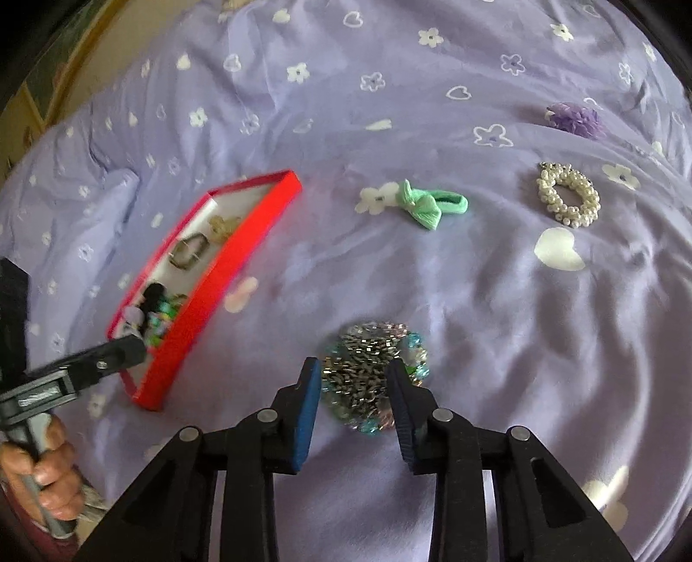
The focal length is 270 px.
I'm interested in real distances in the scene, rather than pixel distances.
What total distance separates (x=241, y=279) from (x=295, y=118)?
332 millimetres

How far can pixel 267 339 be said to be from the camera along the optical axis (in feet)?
0.558

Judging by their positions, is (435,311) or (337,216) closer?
(435,311)

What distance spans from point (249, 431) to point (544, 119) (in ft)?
1.323

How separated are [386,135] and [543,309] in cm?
25.3

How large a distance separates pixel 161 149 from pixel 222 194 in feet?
1.155

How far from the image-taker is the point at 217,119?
40.8 centimetres

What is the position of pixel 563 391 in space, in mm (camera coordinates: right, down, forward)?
(98, 44, 88)

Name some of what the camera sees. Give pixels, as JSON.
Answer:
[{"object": "green bow tie", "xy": [433, 205]}, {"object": "sparkly beaded bracelet", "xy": [374, 372]}, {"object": "pearl bracelet", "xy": [569, 199]}]

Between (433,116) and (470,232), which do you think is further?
(433,116)

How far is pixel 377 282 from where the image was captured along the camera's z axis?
16.7cm

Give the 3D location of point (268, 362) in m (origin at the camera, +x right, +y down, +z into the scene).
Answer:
(-0.052, 0.041, 0.158)

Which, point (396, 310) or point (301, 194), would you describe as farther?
point (301, 194)

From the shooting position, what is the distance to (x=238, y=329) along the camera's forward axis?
0.187 m

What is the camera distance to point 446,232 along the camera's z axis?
168 millimetres

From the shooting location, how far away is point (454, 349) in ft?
0.408

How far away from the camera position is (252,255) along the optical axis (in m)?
0.243

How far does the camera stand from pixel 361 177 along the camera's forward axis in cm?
24.3
